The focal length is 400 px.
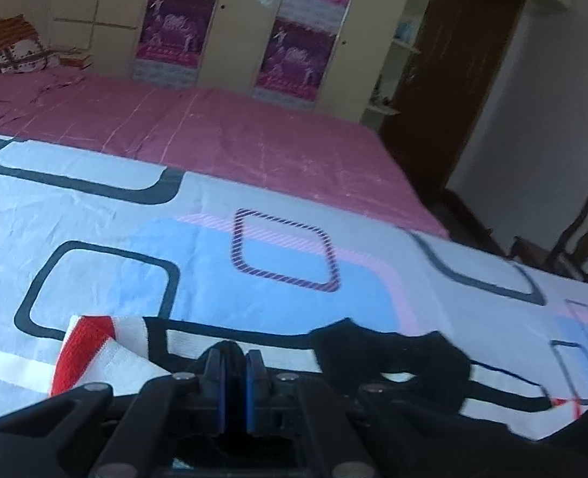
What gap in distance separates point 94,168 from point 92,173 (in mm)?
12

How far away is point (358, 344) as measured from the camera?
29.6cm

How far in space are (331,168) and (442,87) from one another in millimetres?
2154

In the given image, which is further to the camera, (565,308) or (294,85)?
(294,85)

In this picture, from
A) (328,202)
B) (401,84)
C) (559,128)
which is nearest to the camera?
(328,202)

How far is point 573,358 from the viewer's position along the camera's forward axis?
0.428 m

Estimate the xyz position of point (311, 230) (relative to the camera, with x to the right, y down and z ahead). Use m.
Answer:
(0.018, -0.009, 0.436)

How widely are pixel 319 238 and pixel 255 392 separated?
0.330 meters

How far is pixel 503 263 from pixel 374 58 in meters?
2.078

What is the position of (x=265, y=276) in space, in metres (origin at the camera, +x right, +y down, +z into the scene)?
(-0.024, 0.032, 0.341)

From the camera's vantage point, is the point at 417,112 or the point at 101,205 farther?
the point at 417,112

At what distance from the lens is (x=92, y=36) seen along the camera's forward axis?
1.921 meters

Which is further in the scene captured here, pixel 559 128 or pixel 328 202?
pixel 559 128

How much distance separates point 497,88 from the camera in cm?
293.0

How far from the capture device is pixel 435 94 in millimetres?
2929

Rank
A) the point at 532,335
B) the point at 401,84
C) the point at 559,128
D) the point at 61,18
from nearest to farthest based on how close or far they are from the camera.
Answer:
the point at 532,335, the point at 61,18, the point at 559,128, the point at 401,84

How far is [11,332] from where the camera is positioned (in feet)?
0.656

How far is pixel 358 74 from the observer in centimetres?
235.5

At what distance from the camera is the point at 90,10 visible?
5.988 ft

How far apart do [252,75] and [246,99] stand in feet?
1.972

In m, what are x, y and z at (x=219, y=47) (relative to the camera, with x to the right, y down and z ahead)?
(-0.399, -1.116, 2.119)

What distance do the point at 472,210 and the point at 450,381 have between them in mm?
3170

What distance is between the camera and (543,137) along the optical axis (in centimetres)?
244.9
